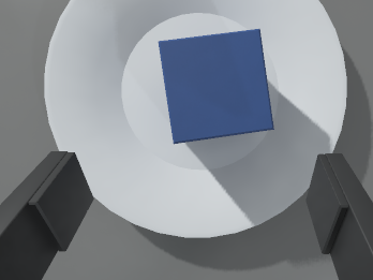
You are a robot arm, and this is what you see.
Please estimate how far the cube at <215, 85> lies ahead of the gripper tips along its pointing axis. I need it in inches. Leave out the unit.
1.9
